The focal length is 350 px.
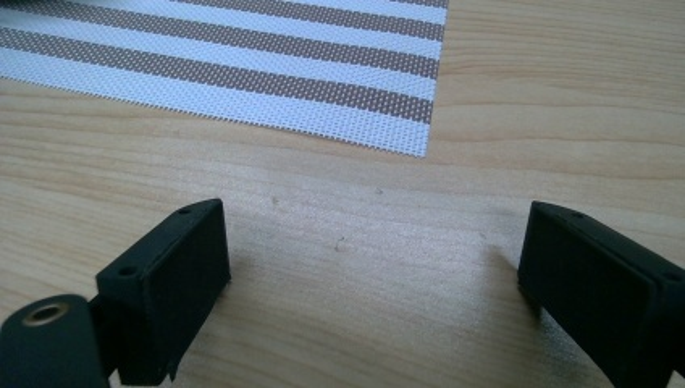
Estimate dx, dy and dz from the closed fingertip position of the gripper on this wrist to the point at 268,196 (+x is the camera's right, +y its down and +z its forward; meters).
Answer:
(-0.032, -0.006, 0.001)

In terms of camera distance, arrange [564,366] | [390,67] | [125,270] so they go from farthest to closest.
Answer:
[390,67]
[564,366]
[125,270]

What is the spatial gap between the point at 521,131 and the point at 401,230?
0.060m

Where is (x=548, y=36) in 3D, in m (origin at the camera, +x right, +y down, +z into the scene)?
(0.089, -0.068, 0.150)

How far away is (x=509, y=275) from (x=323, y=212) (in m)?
0.057

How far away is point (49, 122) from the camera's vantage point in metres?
0.128

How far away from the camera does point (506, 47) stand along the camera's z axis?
0.146 m

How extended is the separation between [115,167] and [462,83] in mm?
130

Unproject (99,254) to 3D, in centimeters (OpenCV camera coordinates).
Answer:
(-7.2, 1.8, 10.4)

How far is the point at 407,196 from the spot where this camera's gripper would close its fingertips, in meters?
0.014

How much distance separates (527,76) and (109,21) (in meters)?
0.180

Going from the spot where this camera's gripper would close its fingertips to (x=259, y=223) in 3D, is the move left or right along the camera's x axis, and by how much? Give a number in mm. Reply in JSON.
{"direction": "left", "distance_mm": 34}

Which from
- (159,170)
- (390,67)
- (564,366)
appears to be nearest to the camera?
(564,366)

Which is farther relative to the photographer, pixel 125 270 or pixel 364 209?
pixel 364 209

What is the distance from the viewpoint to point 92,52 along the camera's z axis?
14.5 cm

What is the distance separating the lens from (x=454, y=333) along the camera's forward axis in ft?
0.306

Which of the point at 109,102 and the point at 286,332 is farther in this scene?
the point at 109,102

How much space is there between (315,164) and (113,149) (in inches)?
2.81

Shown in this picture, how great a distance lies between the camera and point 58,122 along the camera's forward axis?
0.128 meters

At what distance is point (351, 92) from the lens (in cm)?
13.4

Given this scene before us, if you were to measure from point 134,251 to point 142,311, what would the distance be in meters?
0.012

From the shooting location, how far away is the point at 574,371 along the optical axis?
0.089 m

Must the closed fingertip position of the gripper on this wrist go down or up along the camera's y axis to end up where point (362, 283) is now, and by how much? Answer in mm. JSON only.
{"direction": "down", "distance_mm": 19}

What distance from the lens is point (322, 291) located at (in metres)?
0.099

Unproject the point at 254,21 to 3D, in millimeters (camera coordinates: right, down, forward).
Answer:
(-38, -76, 154)

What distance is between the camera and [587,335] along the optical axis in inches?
2.62
